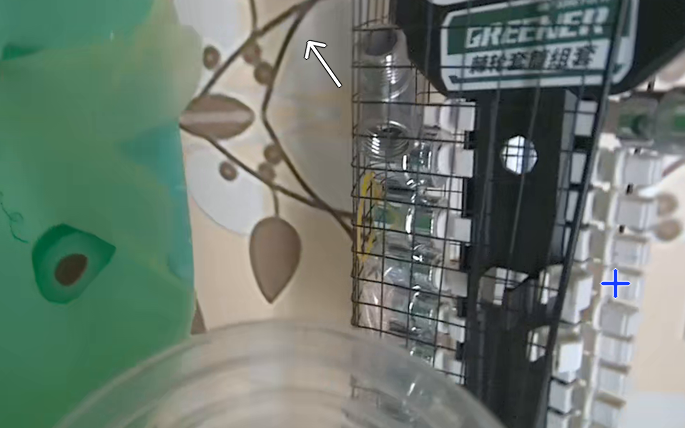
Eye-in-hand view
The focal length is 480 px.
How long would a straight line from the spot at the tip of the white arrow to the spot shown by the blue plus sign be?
Around 26 cm.
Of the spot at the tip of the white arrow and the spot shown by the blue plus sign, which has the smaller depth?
Should be the spot shown by the blue plus sign.
